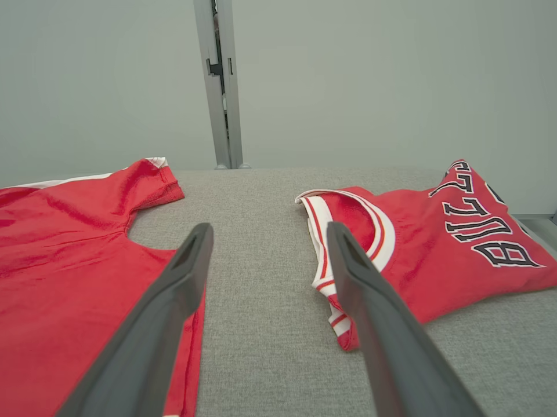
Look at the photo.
Comparing the spot at pixel column 434, row 205 and the spot at pixel column 330, row 344, the more distant object is the spot at pixel column 434, row 205.
Of the spot at pixel column 339, row 35 and the spot at pixel column 109, row 144, the lower depth value goes to the spot at pixel column 339, row 35.
Measured point to point, the spot at pixel column 543, row 296 and the spot at pixel column 330, row 344 are 189 millimetres apart.
Between the spot at pixel column 340, row 232 and the spot at pixel column 295, row 305, the one closer to the camera is the spot at pixel column 340, row 232.
The spot at pixel column 543, row 296 sits 243 millimetres from the camera.
